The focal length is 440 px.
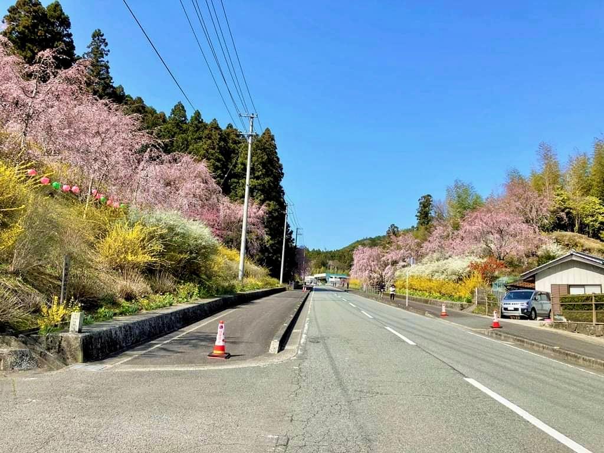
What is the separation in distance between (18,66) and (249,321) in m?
13.8

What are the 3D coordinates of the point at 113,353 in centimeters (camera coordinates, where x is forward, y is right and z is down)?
(847, -364, 246)

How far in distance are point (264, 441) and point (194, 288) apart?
1379 centimetres

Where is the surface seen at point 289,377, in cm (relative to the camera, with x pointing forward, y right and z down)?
(735, -20, 253)

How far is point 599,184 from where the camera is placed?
4038 cm

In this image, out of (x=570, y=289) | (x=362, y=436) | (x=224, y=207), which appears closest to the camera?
(x=362, y=436)

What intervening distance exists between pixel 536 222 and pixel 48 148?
40.4m

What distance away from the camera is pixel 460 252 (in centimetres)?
4428

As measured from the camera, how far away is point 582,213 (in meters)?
40.4

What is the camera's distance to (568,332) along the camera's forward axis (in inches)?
693

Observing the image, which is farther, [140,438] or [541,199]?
[541,199]

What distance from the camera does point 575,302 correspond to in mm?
22797

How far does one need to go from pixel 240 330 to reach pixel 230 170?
41.5 meters

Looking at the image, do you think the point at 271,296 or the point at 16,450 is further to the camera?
the point at 271,296

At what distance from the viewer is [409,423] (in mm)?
5082

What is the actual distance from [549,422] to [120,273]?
1206 cm

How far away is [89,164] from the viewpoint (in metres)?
17.2

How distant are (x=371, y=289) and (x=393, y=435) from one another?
69079 mm

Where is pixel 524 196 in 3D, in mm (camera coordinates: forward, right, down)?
(41219, 20950, -2803)

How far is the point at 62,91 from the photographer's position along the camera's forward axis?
18.2m

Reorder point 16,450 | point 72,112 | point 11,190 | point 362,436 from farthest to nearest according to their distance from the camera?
point 72,112, point 11,190, point 362,436, point 16,450

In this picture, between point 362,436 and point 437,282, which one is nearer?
point 362,436

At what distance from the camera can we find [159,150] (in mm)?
29047
